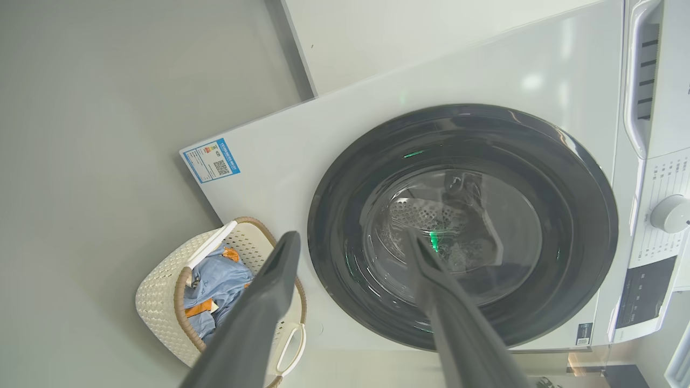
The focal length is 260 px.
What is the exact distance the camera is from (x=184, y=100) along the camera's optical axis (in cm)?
53.8

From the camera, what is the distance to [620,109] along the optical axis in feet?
1.050

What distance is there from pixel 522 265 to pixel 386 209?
0.261 m

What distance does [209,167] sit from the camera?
48.4 centimetres

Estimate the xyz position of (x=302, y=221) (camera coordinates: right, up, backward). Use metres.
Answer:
(-0.083, -0.030, -0.498)

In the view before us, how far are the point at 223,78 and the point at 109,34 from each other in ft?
0.855

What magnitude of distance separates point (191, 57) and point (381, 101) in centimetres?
47.8

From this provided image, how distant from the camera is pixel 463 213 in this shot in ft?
1.542

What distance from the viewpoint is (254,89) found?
77.3 centimetres

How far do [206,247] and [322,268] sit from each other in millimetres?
211

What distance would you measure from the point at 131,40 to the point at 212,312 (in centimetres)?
50.4

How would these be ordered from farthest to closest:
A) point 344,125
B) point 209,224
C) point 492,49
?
1. point 209,224
2. point 344,125
3. point 492,49

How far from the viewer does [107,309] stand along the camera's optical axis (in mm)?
360

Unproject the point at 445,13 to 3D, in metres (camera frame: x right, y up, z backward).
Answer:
(0.277, 0.544, -0.724)

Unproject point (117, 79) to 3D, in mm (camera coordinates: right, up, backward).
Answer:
(-383, 211, -418)

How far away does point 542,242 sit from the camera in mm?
433

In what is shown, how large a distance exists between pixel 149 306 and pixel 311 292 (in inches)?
12.20

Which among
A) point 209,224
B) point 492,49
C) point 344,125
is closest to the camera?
point 492,49

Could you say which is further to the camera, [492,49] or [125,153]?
[125,153]

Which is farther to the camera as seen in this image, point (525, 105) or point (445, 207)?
point (445, 207)

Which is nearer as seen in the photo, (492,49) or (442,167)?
(492,49)

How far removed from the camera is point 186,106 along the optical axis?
54.3 cm

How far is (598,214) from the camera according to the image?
362 millimetres
